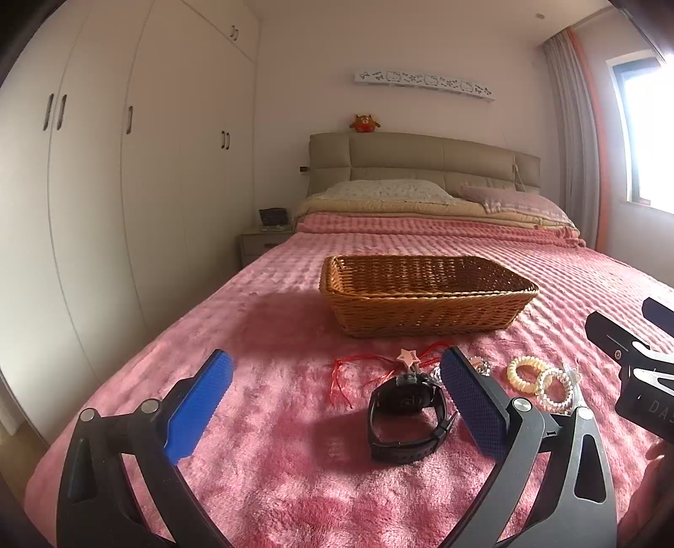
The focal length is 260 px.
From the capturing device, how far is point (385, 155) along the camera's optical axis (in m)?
1.669

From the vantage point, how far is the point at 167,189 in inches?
38.94

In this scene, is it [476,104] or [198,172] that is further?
[476,104]

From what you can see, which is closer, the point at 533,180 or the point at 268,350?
the point at 268,350

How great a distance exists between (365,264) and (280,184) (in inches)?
69.78

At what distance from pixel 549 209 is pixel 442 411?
1.685 metres

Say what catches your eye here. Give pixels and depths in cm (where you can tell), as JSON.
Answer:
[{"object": "woven wicker basket", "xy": [426, 295]}, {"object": "black watch", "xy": [406, 415], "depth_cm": 18.5}, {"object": "star charm", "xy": [407, 360], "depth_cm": 24.3}]

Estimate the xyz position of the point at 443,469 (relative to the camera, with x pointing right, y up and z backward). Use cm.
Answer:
(7.2, -12.9, -13.0)

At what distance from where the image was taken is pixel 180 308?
1.142 metres

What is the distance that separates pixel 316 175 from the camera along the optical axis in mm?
1782

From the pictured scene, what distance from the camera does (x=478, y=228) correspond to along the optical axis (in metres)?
1.118

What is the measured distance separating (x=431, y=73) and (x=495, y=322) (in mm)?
2200

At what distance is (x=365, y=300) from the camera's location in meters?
0.254

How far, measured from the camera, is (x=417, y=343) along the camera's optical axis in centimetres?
28.4

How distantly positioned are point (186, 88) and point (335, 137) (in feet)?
3.591

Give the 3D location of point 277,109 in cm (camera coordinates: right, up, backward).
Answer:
(-49.2, 138.3, -175.9)

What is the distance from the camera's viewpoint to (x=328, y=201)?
1246 millimetres

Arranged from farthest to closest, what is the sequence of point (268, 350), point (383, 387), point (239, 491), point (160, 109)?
point (160, 109), point (268, 350), point (383, 387), point (239, 491)
